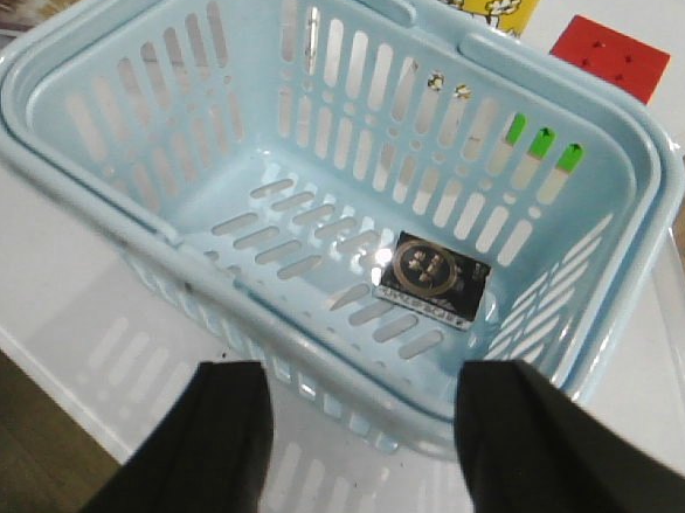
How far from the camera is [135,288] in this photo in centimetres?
43.2

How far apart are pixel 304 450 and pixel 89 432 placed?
14.0cm

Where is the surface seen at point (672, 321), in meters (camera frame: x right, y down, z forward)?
(0.262, 0.052, 0.458)

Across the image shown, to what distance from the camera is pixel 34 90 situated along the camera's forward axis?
0.29 metres

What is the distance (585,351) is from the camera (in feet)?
0.76

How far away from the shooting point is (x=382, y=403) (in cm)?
21.2

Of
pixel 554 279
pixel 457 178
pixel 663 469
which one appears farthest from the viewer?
pixel 457 178

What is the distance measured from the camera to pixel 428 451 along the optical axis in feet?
0.71

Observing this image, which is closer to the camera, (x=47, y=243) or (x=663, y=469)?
(x=663, y=469)

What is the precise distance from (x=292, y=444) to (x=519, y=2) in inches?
15.09

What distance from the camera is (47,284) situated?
1.402ft

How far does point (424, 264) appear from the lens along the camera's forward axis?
42.2 centimetres

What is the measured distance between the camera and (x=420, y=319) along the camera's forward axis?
428 mm

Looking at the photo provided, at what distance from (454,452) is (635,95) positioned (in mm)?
368

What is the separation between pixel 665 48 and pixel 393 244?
0.42 m

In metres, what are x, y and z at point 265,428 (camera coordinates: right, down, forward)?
(-0.014, 0.032, 0.109)

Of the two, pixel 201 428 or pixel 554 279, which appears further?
pixel 554 279

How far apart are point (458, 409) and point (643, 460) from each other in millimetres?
38

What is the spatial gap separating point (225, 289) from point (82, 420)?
21.8 centimetres

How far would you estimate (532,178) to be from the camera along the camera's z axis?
0.37 metres

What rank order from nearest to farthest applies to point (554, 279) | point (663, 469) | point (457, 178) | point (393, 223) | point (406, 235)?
1. point (663, 469)
2. point (554, 279)
3. point (457, 178)
4. point (406, 235)
5. point (393, 223)

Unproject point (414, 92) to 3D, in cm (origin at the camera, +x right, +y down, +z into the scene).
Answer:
(4.7, -10.7, 37.4)

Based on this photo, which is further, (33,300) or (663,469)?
(33,300)
